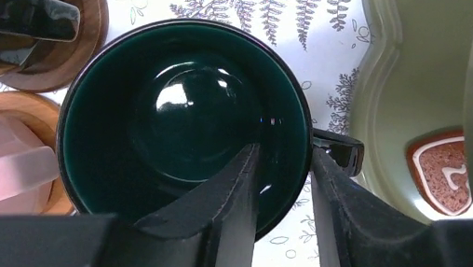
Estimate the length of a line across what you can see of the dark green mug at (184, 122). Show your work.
Real size ≈ 12.6 cm
Opposite edges: (62, 106), (362, 147)
Apparent size = √((362 − 62)² + (147 − 106)²) = 303 px
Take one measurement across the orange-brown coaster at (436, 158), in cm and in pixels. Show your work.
Real size ≈ 4.4 cm
Opposite edges: (433, 135), (443, 213)
Apparent size = √((443 − 433)² + (213 − 135)²) = 79 px
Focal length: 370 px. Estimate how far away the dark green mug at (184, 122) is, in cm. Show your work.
Distance = focal length × real size / apparent size = 370 × 12.6 / 303 = 15.4 cm
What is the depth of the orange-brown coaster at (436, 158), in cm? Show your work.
Distance = focal length × real size / apparent size = 370 × 4.4 / 79 = 20.6 cm
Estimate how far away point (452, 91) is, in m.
0.206
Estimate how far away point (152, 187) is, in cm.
16.5
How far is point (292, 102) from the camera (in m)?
0.143
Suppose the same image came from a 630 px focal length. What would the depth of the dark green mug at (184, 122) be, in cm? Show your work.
Distance = focal length × real size / apparent size = 630 × 12.6 / 303 = 26.2 cm
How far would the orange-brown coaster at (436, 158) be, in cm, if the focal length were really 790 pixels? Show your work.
Distance = focal length × real size / apparent size = 790 × 4.4 / 79 = 44.0 cm
